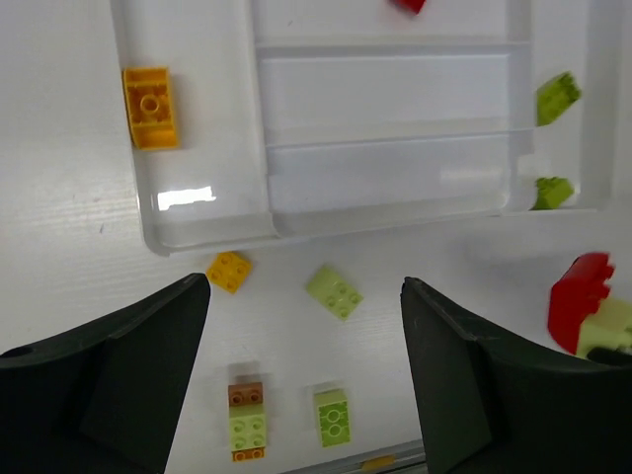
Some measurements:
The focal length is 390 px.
**To back off from the legos, should the gripper slide right or left?
Options: right | left**
left

**If the goal is clearance from the white tray near (197,232), is the correct sideways move for the gripper right or left?
Options: left | right**
right

**fingertips short of the legos after moving the gripper 90 millimeters forward?
Options: No | Yes**
Yes

**do the fingertips overshoot the white tray near (197,232) when the gripper goes 300 millimeters forward?
Options: No | Yes**
Yes

